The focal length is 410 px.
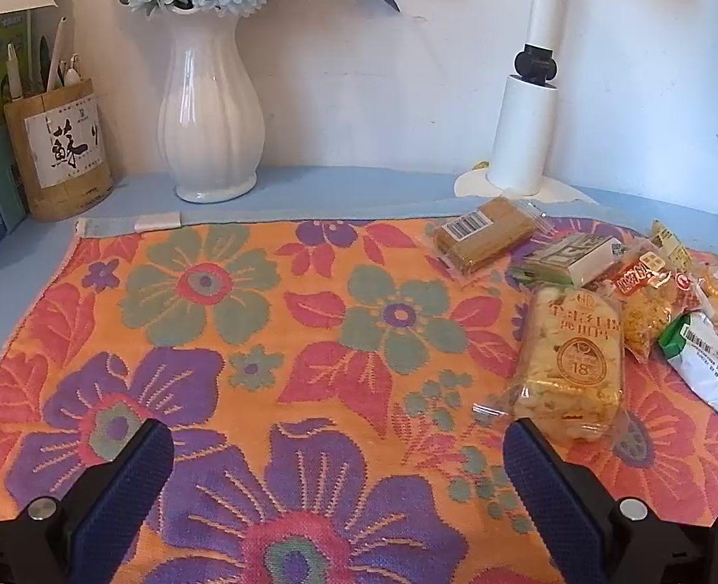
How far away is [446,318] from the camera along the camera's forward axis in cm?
22.2

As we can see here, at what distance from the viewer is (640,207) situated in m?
0.395

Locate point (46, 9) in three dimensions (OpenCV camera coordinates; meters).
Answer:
(-0.305, -0.287, 0.251)

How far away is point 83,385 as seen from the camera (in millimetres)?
169

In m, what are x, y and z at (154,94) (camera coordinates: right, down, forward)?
(-0.196, -0.194, 0.338)

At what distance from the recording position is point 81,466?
13.6cm

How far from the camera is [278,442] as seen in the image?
15.9 centimetres

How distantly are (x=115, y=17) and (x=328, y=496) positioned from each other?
16.68 inches

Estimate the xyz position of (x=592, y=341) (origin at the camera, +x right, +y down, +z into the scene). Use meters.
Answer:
(0.107, 0.021, 0.167)

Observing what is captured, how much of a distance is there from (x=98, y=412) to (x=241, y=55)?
1.056ft

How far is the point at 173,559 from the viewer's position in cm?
11.5

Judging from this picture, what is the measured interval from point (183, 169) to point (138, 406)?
212mm

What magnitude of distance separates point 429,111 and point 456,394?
0.293 meters

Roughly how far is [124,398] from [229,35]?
0.270 m

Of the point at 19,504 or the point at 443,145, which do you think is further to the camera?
the point at 443,145

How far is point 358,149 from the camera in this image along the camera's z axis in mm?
396

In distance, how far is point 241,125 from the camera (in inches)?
11.89

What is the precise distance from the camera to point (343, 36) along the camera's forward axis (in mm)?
325

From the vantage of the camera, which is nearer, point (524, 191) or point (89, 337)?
point (89, 337)

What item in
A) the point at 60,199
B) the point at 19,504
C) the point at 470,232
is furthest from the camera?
the point at 60,199

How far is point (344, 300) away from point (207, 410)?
97mm

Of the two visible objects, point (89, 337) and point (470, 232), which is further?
point (470, 232)

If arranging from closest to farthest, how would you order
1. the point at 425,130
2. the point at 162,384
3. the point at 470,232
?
the point at 162,384, the point at 470,232, the point at 425,130
